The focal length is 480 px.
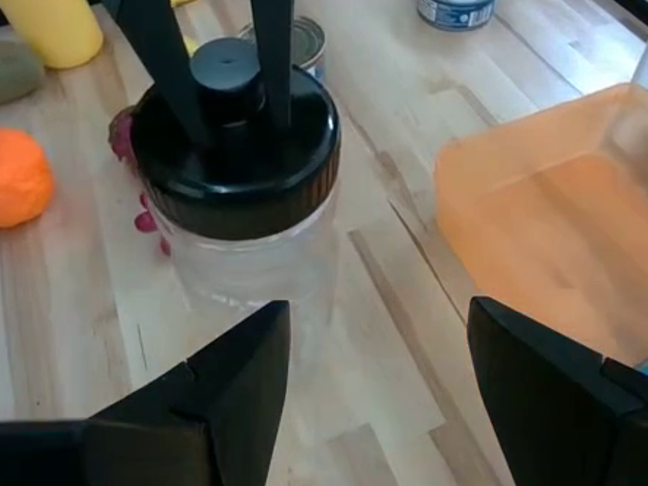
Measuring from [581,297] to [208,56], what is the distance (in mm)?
308

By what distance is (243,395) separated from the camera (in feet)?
0.23

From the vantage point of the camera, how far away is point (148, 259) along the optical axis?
368 mm

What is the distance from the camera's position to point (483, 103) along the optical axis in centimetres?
44.3

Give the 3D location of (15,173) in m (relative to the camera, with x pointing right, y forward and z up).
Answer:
(-0.226, 0.357, 0.051)

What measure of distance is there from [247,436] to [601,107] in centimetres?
39.3

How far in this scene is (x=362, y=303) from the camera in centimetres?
34.0

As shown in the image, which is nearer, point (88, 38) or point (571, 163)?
point (571, 163)

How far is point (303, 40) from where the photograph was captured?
43.3 centimetres

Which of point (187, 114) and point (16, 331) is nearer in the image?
point (187, 114)

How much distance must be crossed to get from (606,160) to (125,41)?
1.620 feet

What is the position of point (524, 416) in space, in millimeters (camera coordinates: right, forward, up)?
(36, 83, -31)

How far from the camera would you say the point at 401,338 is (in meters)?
0.33

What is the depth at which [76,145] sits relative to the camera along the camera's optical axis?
0.44 metres

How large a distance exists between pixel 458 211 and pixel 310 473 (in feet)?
0.72

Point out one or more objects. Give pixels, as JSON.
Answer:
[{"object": "clear jar", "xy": [237, 204]}]

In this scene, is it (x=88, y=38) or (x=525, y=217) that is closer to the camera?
(x=525, y=217)

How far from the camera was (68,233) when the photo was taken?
385mm
